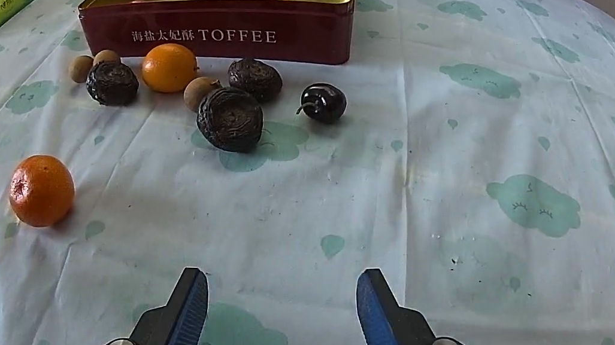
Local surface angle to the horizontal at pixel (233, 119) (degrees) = 24 deg
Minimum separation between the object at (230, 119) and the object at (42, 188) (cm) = 8 cm
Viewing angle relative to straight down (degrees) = 39 deg
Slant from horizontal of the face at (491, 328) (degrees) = 0 deg
